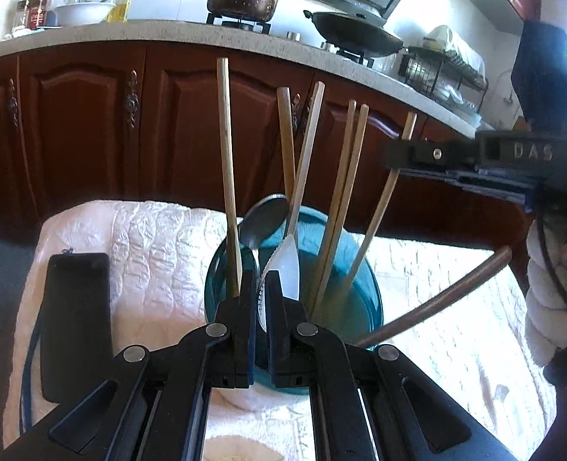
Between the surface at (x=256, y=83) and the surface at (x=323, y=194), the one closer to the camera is the surface at (x=256, y=83).
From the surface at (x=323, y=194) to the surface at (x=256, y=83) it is 38cm.
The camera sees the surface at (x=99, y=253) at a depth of 23cm.
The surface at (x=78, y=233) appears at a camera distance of 23cm.
